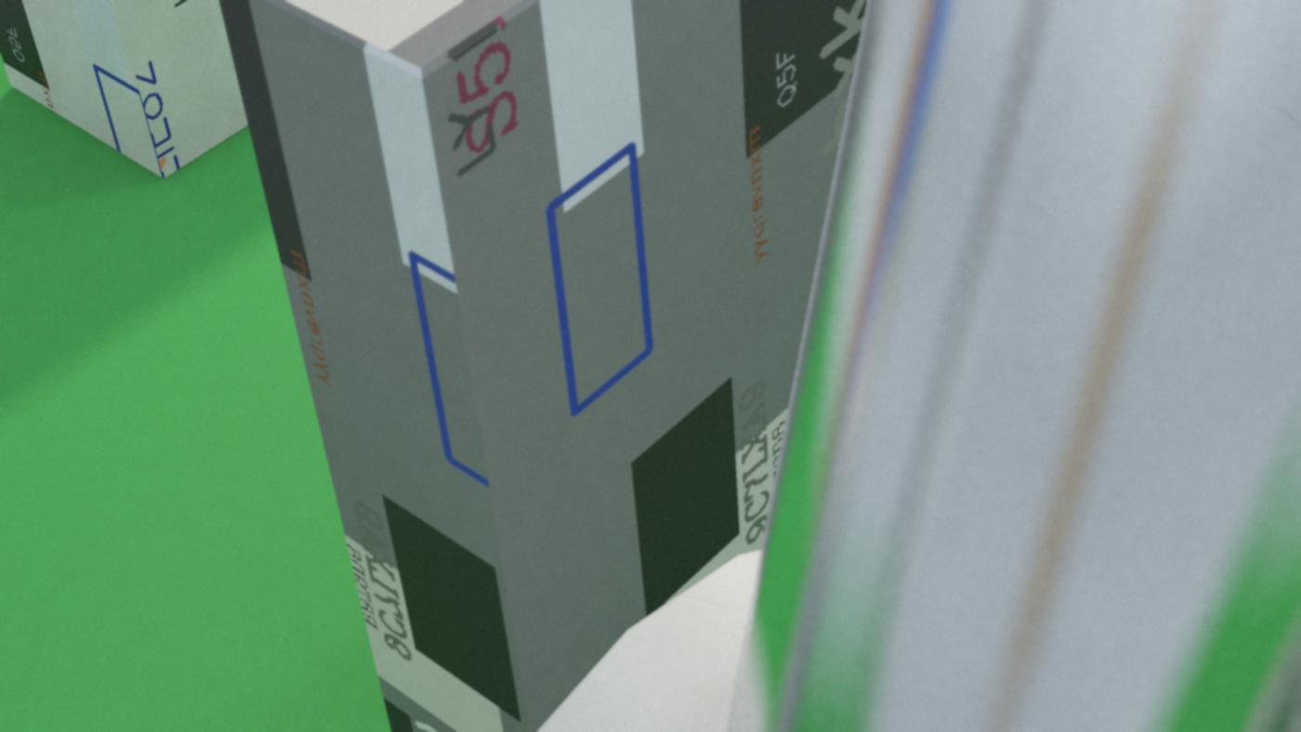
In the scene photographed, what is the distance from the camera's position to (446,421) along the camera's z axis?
31.3cm

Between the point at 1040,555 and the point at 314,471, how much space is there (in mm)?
308

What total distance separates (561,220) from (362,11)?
42 mm

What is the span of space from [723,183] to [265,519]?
166 mm

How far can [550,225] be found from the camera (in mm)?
299

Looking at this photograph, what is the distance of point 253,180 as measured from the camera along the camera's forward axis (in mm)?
538

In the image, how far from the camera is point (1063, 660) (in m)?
0.18

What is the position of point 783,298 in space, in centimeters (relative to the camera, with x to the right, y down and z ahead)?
(2.2, -1.1, 35.8)

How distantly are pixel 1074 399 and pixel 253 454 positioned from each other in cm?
32.6

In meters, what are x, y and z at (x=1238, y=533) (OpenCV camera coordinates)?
(0.045, 0.013, 0.170)

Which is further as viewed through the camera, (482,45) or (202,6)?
(202,6)

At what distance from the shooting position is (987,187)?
16.1 cm

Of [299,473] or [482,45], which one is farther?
[299,473]

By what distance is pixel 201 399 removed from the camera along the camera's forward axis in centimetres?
48.2

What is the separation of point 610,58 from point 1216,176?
0.15 meters

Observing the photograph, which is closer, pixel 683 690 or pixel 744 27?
pixel 683 690

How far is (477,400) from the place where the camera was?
11.97 inches

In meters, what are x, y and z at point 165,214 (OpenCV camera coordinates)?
(-0.117, -0.037, 0.530)

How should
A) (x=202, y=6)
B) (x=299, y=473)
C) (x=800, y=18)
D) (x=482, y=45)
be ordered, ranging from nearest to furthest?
(x=482, y=45), (x=800, y=18), (x=299, y=473), (x=202, y=6)

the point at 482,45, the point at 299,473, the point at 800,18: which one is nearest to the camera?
the point at 482,45

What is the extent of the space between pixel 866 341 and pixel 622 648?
0.07 meters

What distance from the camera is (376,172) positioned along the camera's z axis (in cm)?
28.6

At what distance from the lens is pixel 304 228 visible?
0.31 meters
